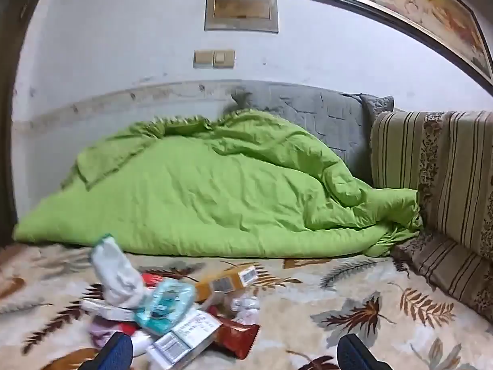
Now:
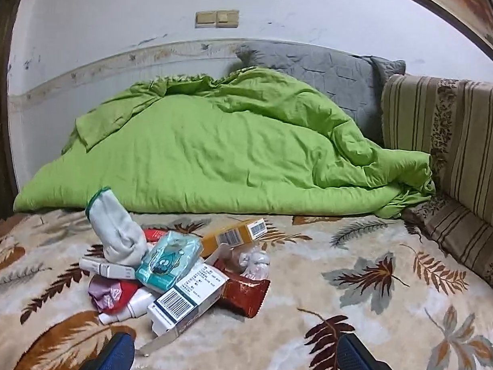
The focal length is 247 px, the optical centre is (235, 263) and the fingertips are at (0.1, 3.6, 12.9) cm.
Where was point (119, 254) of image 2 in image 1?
[119, 298]
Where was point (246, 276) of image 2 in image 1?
[237, 321]
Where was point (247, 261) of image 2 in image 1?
[239, 306]
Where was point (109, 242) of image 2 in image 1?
[110, 286]
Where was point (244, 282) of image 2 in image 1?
[235, 327]
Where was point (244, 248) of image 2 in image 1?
[236, 294]
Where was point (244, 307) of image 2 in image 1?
[236, 350]
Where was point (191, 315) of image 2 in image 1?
[187, 357]
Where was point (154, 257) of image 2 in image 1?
[152, 302]
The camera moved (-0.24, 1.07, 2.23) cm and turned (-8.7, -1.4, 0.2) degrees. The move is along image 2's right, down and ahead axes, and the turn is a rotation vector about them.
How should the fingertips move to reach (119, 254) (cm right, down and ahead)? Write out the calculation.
Same point in image 1: (119, 298)
Lens distortion: too large to triangulate
Estimated depth ≈ 25.9 cm
Right of the camera ≈ -13.3 cm
Down from the camera ≈ -1.0 cm
From the fingertips = (right, down, depth) - fingertips = (-13.3, -1.0, 25.9) - (0.1, 3.6, 12.9) = (-13.4, -4.6, 13.0) cm
Between the fingers? no
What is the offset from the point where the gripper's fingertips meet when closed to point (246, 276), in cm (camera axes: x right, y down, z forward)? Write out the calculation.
Same point in image 1: (237, 321)
Lens distortion: small
Corrected for the turn = (237, 321) rotated by (8.7, 1.4, -0.2) degrees = (243, 283)
Disparity in y = 283 - 276 = 7 px, too small to triangulate
Estimated depth ≈ 29.9 cm
Right of the camera = (x - centre x) × depth / focal length = (246 - 235) × 29.9 / 247 = 1.3 cm
Down from the camera = (y - centre y) × depth / focal length = (276 - 263) × 29.9 / 247 = 1.6 cm
From the fingertips = (right, down, depth) - fingertips = (1.3, 1.6, 29.9) - (0.1, 3.6, 12.9) = (1.2, -2.0, 17.0) cm
Between the fingers? no
